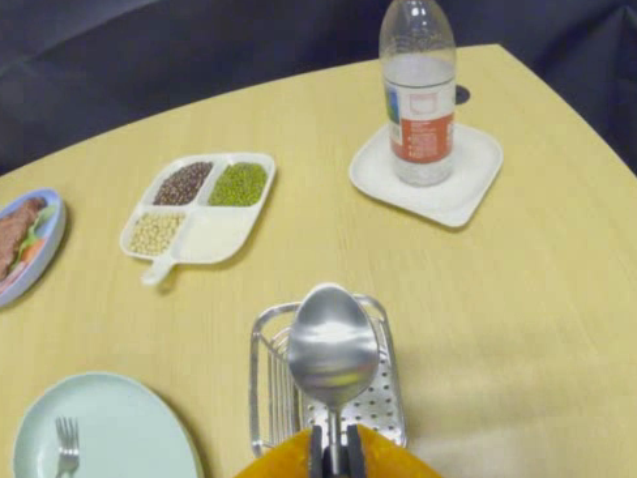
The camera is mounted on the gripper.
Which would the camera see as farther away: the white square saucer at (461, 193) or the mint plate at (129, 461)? white square saucer
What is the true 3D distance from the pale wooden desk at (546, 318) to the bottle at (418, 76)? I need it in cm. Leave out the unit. 23.8
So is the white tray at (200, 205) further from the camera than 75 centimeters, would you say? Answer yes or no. No
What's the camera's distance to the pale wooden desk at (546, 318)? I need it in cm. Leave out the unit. 28.7
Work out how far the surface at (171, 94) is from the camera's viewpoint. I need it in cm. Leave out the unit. 74.0
